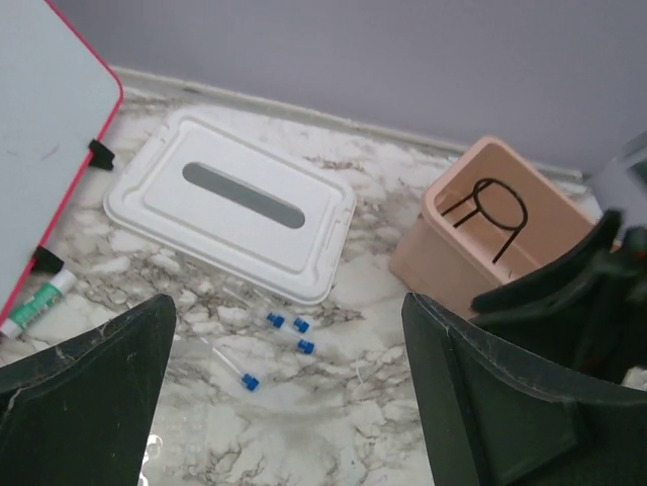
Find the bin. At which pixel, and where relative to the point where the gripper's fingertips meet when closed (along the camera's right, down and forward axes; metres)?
[431, 257], offset (0.141, -0.003, 0.384)

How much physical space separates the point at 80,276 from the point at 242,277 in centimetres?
17.5

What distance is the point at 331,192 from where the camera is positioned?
63.1 cm

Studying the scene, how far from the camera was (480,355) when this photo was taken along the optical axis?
9.2 cm

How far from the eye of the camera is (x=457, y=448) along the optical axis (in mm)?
100

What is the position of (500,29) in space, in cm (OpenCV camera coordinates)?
(25.6, -30.8, 63.8)

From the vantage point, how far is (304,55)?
0.65m

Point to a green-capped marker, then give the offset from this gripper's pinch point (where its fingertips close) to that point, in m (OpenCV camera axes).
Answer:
[36, 305], offset (-0.267, 0.040, 0.265)

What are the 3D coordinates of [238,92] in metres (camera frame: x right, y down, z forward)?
(-0.135, -0.237, 0.690)

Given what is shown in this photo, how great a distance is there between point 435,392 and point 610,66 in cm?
79.9

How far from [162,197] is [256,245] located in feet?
0.42

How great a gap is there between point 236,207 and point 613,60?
63.4 centimetres

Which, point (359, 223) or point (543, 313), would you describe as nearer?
point (543, 313)

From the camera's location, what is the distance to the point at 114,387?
3.88 inches

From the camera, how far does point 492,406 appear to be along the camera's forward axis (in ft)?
0.27

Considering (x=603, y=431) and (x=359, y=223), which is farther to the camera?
(x=359, y=223)

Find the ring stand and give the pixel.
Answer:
(492, 208)

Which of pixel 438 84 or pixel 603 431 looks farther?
pixel 438 84

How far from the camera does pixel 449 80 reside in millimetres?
708

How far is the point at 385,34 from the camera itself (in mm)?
631
